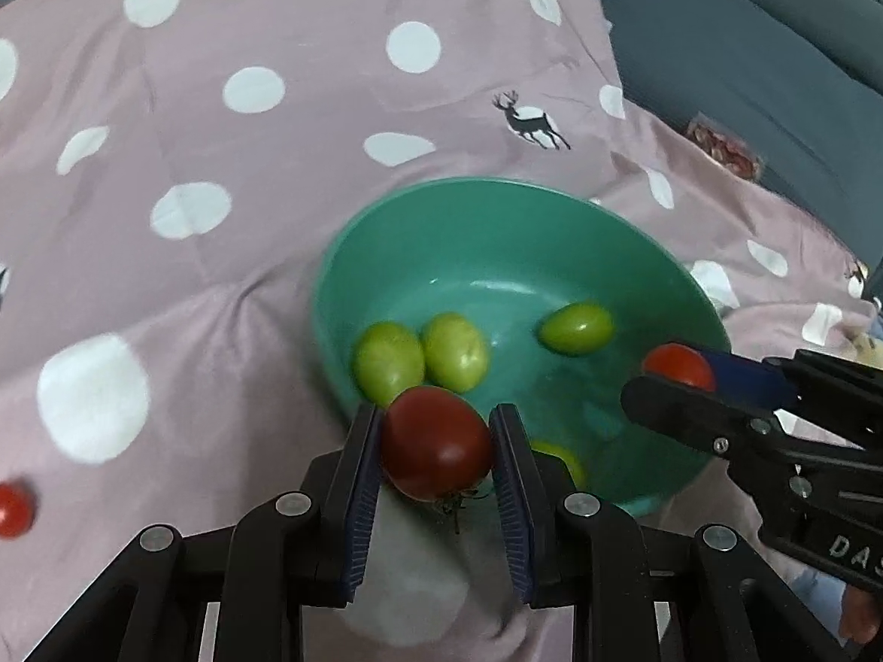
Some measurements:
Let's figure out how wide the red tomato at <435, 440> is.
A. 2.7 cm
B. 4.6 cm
A
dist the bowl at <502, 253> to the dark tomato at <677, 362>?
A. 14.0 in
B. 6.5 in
B
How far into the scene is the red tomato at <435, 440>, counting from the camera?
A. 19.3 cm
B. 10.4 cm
B
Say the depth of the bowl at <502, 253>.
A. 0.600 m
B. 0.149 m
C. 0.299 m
C
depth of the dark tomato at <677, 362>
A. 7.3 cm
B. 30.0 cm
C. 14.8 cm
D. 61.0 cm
C
